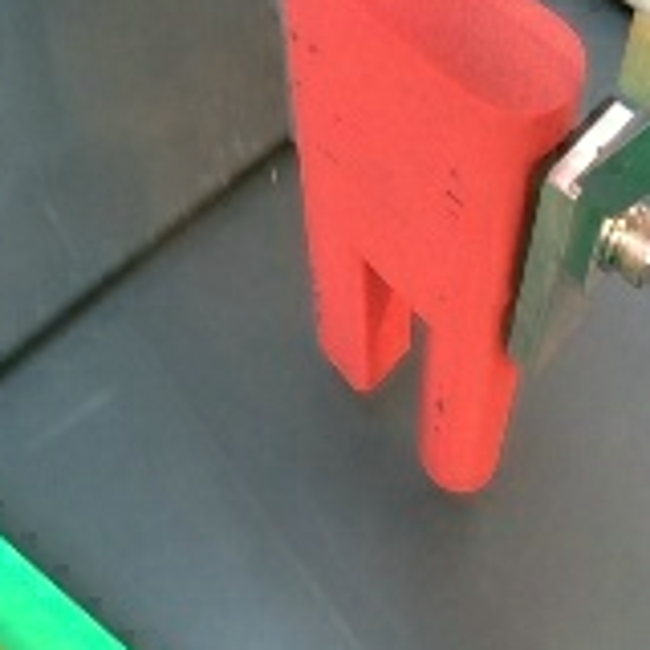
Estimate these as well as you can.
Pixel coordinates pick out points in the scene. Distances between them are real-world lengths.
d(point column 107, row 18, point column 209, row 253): 2.8 inches
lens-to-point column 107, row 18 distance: 9.3 inches
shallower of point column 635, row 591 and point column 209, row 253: point column 635, row 591
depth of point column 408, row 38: 4.6 inches
